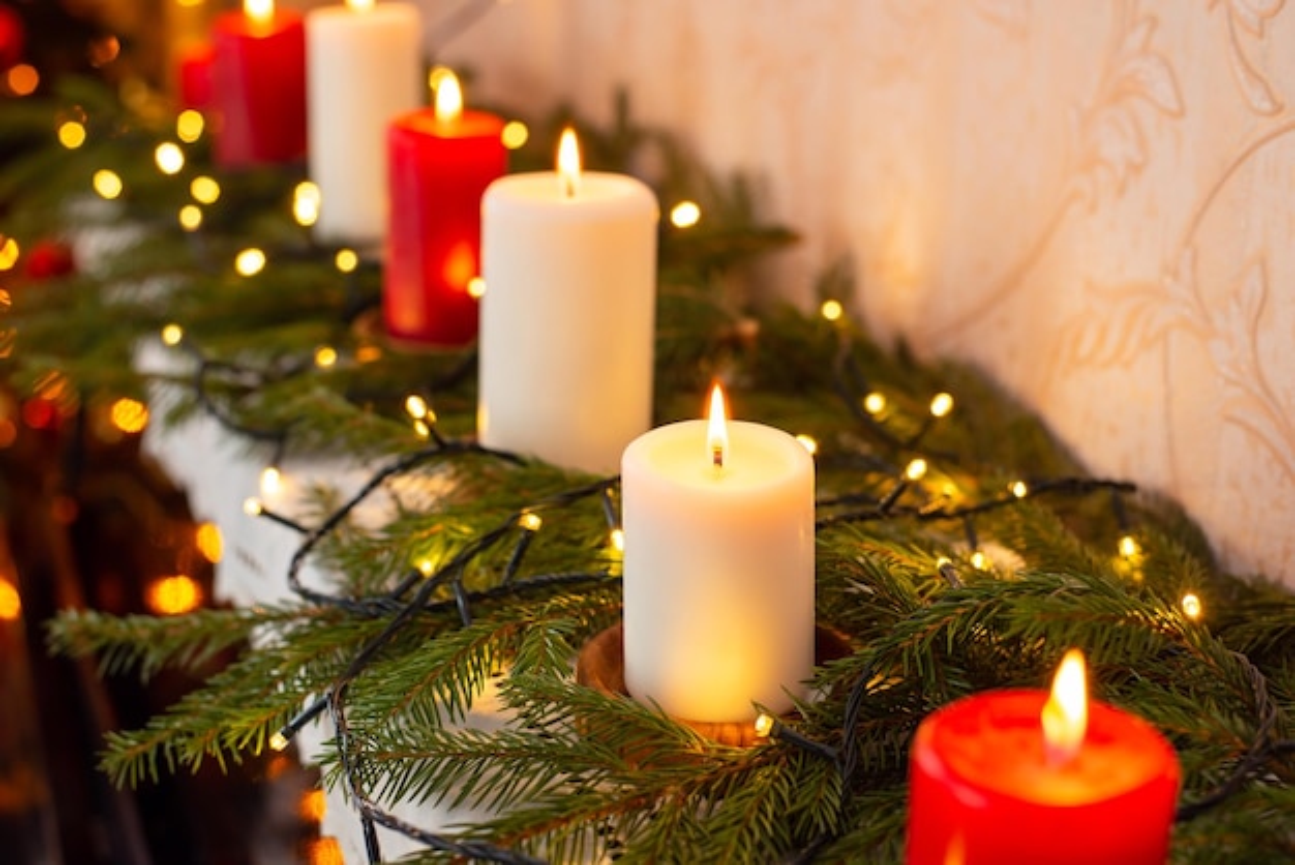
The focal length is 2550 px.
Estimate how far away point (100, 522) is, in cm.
161.6
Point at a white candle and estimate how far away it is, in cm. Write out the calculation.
Location: (565, 315)
Edge pixels: (565, 464), (569, 141)
Apparent size = sqrt((569 - 565)^2 + (464 - 141)^2) = 323 px
True size: about 13.7 cm
Distance from the camera = focal length * true size / apparent size = 2550 * 13.7 / 323 = 108.2 cm
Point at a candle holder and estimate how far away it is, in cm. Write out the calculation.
Location: (725, 733)
Edge pixels: (576, 673), (847, 654)
Apparent size = sqrt((847 - 576)^2 + (673 - 654)^2) = 272 px
True size: about 10.0 cm
Distance from the camera = focal length * true size / apparent size = 2550 * 10.0 / 272 = 93.8 cm
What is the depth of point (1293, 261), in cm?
97.4
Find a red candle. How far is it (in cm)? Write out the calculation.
Location: (437, 218)
Edge pixels: (425, 344), (452, 75)
Apparent size = sqrt((452 - 425)^2 + (344 - 75)^2) = 270 px
True size: about 13.2 cm
Distance from the camera = focal length * true size / apparent size = 2550 * 13.2 / 270 = 124.7 cm
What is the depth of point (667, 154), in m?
1.491
